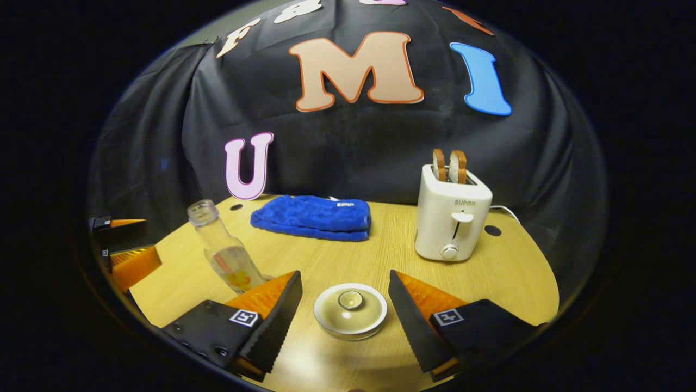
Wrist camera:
Which is nearer to us in this shot, the spot at (409, 204) or the spot at (474, 108)?
The spot at (474, 108)
what is distance of the spot at (328, 281) to the camera
286 mm
Can you tell me which is farther away, the spot at (412, 93) or the spot at (402, 201)?
The spot at (402, 201)
What is the depth value of the spot at (455, 237)?
260 mm
camera to the spot at (292, 214) distance pls
475 mm
